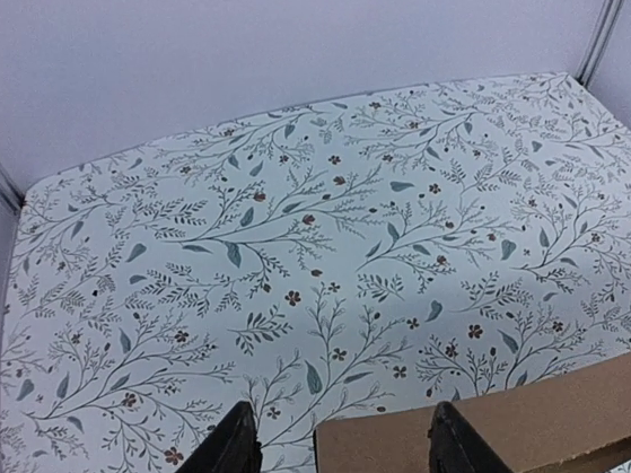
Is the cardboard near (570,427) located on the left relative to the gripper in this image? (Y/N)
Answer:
N.
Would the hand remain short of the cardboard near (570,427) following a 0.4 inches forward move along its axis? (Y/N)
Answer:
Y.
